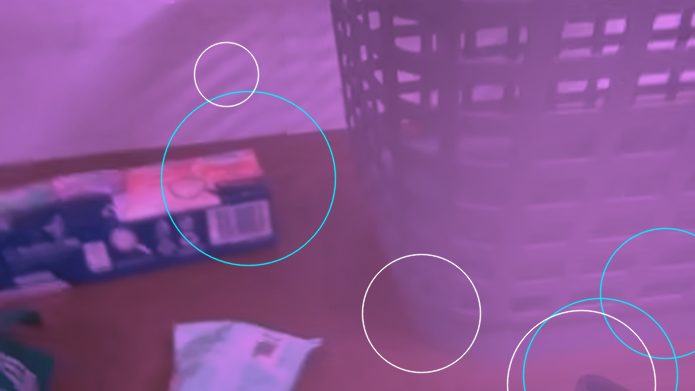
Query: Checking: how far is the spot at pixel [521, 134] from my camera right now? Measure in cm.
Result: 24.2 cm.
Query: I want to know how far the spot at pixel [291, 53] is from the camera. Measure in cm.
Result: 58.8 cm.
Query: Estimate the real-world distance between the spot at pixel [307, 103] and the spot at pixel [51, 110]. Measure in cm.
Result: 26.9 cm.
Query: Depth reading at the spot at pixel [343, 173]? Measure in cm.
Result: 54.2 cm.
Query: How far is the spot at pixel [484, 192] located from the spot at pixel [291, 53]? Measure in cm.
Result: 37.6 cm.
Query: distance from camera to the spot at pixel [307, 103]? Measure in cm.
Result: 61.7 cm.
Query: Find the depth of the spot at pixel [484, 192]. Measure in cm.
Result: 26.3 cm.
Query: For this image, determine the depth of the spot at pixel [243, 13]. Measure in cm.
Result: 56.0 cm.
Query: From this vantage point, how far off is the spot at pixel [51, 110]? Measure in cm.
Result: 57.2 cm.
